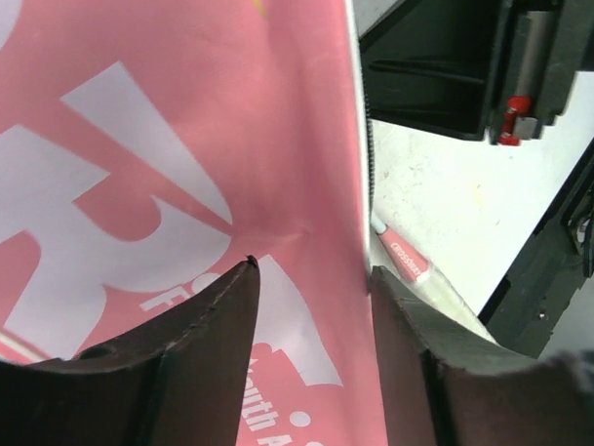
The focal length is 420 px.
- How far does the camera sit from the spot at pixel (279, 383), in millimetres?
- The distance between the lens and the spot at pixel (279, 383) is 256 mm.
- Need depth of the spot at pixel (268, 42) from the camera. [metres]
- Measured from the camera, the spot at pixel (268, 42) is 0.191 m away.
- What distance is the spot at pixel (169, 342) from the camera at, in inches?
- In camera coordinates, the spot at pixel (169, 342) has a depth of 3.2 in.
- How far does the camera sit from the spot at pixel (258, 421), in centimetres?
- The distance between the lens and the spot at pixel (258, 421) is 25.8 cm.
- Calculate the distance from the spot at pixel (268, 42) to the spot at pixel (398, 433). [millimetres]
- The spot at pixel (398, 433) lies at a distance from the spot at pixel (268, 42) of about 167 mm.
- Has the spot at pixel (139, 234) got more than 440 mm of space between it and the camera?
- no
